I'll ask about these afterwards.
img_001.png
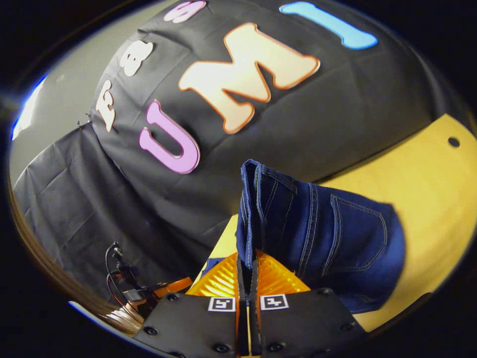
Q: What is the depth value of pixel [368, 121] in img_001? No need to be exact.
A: approx. 31 centimetres
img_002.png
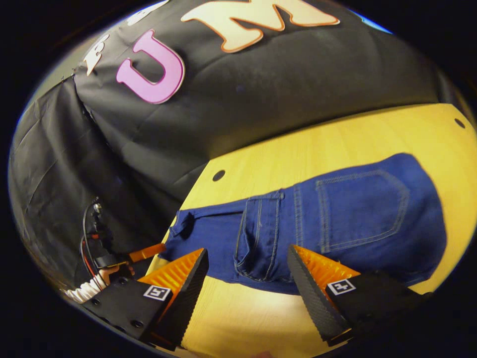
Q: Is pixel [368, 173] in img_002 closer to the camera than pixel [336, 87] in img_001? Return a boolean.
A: true
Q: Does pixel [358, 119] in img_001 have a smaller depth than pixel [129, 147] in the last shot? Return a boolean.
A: true
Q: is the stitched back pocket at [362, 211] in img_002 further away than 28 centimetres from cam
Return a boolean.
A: false
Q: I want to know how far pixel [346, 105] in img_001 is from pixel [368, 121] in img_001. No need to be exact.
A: approx. 9 centimetres
